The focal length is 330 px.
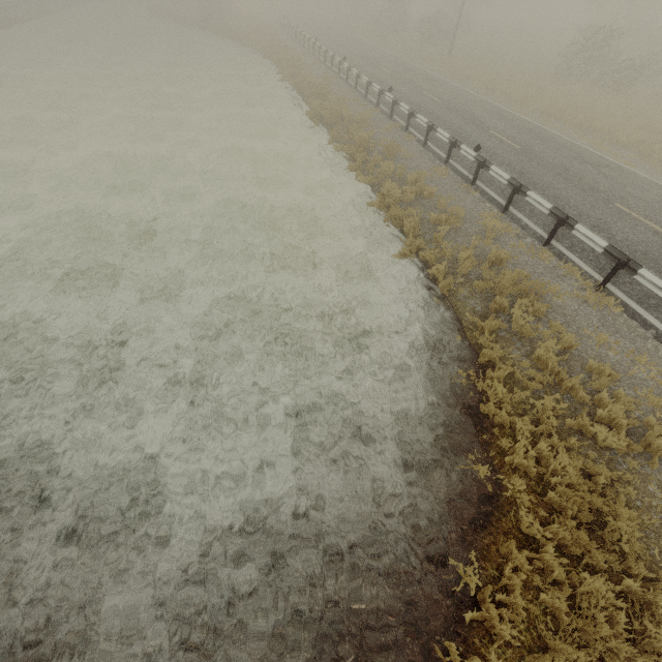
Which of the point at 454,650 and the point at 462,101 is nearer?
the point at 454,650

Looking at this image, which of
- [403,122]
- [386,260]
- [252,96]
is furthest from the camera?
[252,96]

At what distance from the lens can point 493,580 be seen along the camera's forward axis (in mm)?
4480

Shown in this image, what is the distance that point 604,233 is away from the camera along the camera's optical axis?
32.6 ft

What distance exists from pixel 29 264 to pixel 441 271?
11146 mm

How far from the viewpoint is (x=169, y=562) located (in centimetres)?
460

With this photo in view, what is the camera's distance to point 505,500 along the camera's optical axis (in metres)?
5.18

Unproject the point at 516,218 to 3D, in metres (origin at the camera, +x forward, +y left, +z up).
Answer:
(10.62, -5.96, 3.60)

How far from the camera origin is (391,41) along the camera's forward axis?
3362 cm

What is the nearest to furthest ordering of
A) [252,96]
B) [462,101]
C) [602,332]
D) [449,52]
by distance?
[602,332]
[462,101]
[252,96]
[449,52]

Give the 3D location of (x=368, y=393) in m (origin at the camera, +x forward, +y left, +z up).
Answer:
(6.56, -0.75, -1.24)

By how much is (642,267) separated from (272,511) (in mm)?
9471

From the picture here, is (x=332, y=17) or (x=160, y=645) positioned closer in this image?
(x=160, y=645)

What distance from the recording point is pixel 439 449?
5.77m

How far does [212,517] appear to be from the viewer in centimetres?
500

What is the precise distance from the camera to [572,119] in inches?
705

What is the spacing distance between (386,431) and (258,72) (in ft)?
99.2

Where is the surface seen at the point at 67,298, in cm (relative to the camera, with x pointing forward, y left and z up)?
(821, 653, 81)

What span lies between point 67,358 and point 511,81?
31.9 m

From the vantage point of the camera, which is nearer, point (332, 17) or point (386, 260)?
point (386, 260)

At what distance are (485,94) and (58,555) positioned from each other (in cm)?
2870

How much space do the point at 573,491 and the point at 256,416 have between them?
5381mm
